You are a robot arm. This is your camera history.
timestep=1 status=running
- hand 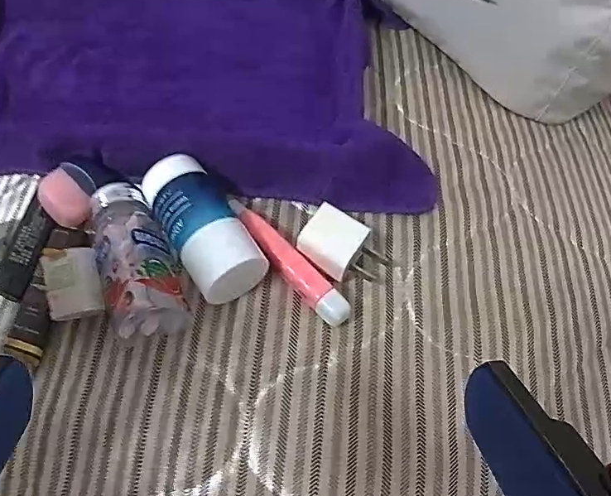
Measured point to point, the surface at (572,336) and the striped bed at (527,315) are 31 mm apart.
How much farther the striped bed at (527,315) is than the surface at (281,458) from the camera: 45 mm.
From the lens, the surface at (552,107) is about 322 mm away.
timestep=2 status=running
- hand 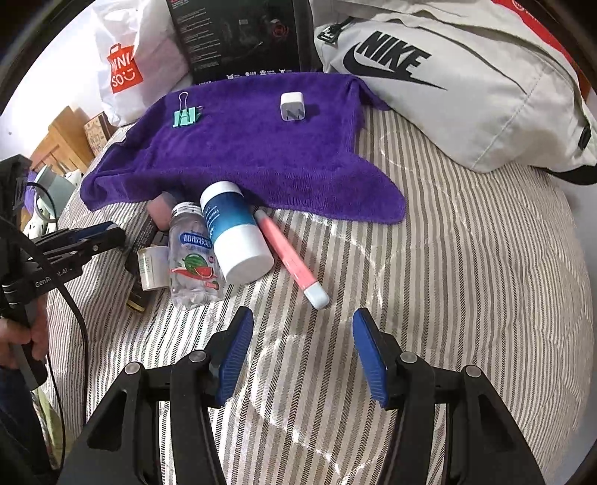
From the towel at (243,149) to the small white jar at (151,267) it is 152 mm.
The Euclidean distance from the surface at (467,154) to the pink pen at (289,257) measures 210 mm.
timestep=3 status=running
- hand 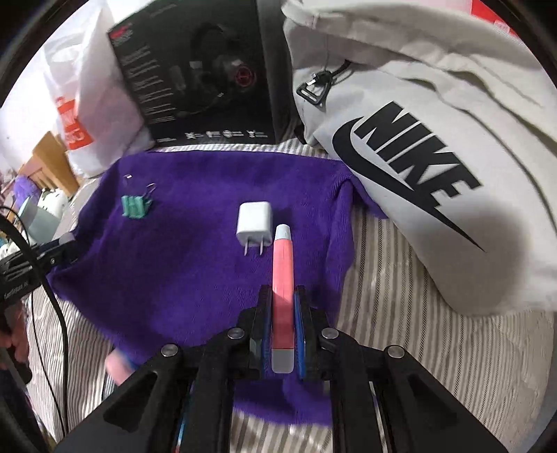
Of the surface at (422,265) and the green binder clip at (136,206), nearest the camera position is the surface at (422,265).
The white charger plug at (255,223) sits 166 mm from the camera.
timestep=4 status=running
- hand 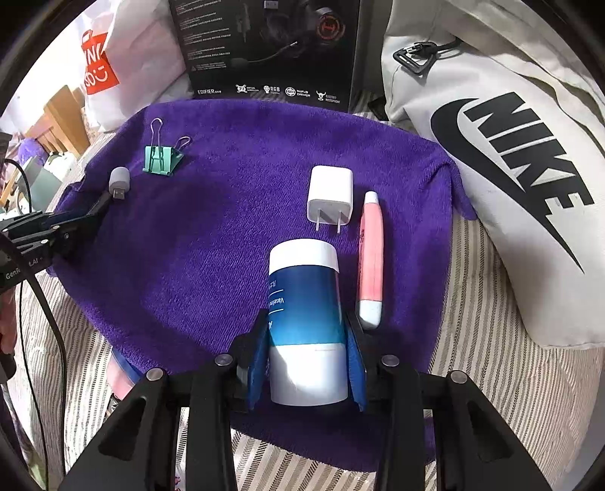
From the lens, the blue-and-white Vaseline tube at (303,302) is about 96 mm away.
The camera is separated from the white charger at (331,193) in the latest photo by 130 mm.
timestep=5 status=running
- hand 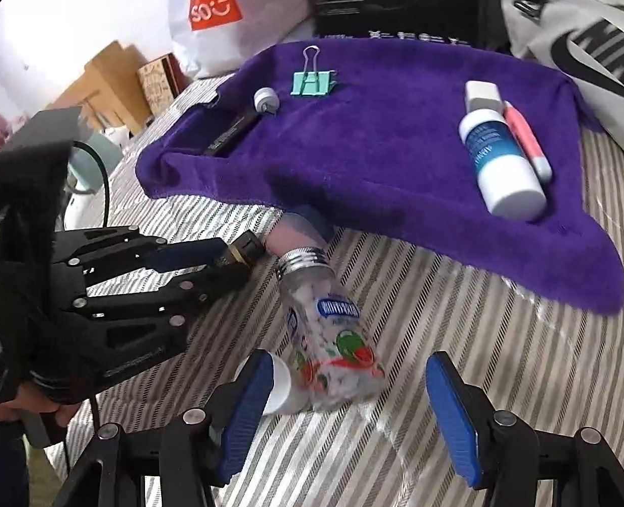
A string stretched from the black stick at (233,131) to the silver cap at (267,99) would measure 45 mm.
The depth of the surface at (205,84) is 419 mm.
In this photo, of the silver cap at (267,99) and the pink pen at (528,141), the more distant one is the silver cap.
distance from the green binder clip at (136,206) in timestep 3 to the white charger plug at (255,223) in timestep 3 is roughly 159 mm
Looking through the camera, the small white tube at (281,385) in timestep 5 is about 133 mm away.
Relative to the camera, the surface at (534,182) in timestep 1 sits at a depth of 308 mm.
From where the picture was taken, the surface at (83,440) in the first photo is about 211 mm away.
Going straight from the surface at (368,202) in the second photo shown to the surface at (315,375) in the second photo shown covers 126 mm.
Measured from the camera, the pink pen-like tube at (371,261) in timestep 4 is 124 mm away.
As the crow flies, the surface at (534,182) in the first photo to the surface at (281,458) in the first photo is 228 mm.
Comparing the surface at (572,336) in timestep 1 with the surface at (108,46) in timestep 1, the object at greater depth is the surface at (108,46) in timestep 1.
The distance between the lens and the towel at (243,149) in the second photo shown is 221 mm.
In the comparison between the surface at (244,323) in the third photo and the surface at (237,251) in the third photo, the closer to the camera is the surface at (244,323) in the third photo.
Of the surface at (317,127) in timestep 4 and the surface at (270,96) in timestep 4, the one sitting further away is the surface at (270,96) in timestep 4.
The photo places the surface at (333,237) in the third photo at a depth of 155 mm.
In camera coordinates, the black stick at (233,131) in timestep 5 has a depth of 271 mm.
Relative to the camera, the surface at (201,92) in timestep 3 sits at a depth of 201 mm.
